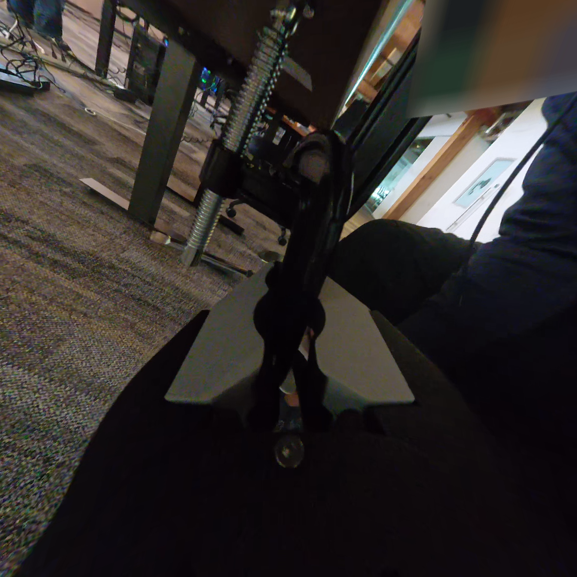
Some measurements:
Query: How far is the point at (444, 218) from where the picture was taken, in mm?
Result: Approx. 4285 millimetres
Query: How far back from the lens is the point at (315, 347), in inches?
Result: Approx. 3.1 inches
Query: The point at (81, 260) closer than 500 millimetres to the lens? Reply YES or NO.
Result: NO
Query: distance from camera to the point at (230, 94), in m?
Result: Approx. 3.145 metres
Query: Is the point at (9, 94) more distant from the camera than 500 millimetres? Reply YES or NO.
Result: YES
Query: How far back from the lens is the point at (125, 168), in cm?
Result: Approx. 129.3 centimetres
